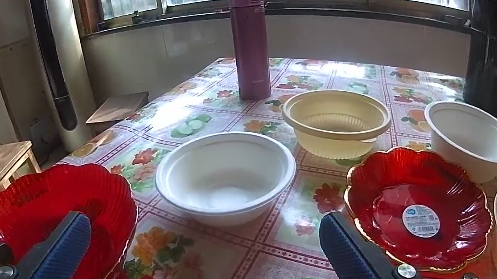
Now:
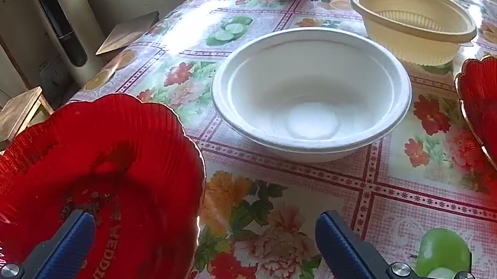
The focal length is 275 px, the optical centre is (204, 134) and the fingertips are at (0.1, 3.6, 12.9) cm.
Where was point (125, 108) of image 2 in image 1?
[99, 176]
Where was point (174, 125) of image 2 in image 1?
[127, 193]
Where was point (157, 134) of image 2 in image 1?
[117, 197]
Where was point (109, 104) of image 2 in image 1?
[89, 170]
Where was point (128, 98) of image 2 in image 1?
[102, 169]
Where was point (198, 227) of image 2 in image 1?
[133, 258]
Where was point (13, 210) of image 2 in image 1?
[7, 231]
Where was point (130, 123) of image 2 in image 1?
[101, 187]
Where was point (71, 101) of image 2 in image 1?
[62, 162]
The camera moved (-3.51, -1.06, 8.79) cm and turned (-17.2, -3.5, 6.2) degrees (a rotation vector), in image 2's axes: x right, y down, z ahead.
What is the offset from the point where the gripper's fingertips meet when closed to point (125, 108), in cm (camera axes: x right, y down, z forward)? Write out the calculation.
In image 1: (99, 176)
Lens distortion: small
Corrected for the turn = (99, 176) rotated by (17.2, 3.5, -6.2) degrees = (119, 103)
Disparity in x = 119 − 125 = -6 px, too small to triangulate
Estimated depth ≈ 19.1 cm
Right of the camera ≈ -5.7 cm
Down from the camera ≈ -1.8 cm
Offset = (right, down, depth) − fingertips = (-5.7, -1.8, 19.1) − (0.1, 3.6, 12.9) = (-5.8, -5.4, 6.2) cm
Would the fingertips close on that exact spot? no
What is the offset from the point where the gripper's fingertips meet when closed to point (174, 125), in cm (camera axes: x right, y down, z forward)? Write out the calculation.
In image 1: (127, 193)
Lens distortion: too large to triangulate
Estimated depth ≈ 15.6 cm
Right of the camera = (x − centre x) × depth / focal length = (174 − 204) × 15.6 / 275 = -1.7 cm
Down from the camera = (y − centre y) × depth / focal length = (125 − 134) × 15.6 / 275 = -0.5 cm
Offset = (right, down, depth) − fingertips = (-1.7, -0.5, 15.6) − (0.1, 3.6, 12.9) = (-1.8, -4.1, 2.7) cm
Would the fingertips close on that exact spot? no
